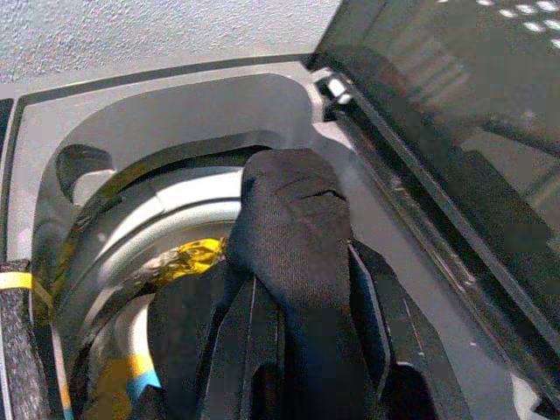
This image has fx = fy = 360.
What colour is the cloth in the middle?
The cloth is black.
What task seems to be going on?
Loading or unloading laundry
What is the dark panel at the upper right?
An open lid
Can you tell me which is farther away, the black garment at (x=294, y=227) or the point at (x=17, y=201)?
the point at (x=17, y=201)
